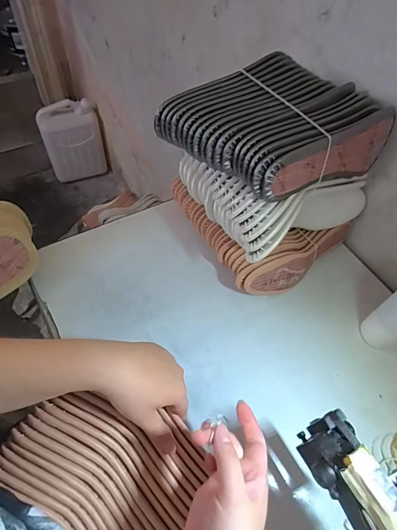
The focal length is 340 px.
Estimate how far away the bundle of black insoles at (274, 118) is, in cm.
43.0
